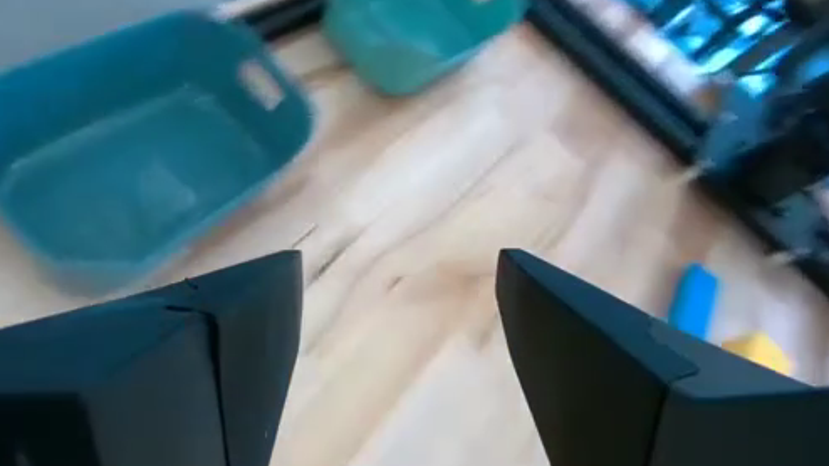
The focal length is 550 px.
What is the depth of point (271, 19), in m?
0.390
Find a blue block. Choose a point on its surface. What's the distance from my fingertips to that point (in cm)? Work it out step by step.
Where the fingertips would meet: at (401, 277), depth ≈ 11.0 cm
Blue block: at (698, 287), depth ≈ 41.0 cm
Ahead = object depth − fingertip depth = 41.0 − 11.0 = 30.0 cm
Right of the fingertips ≈ 25.4 cm
Down from the fingertips ≈ 6.1 cm
Distance = √(ahead² + right² + down²) = √(30.0² + 25.4² + 6.1²) = 39.8 cm
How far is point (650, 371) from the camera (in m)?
0.060
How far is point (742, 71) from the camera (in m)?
1.567
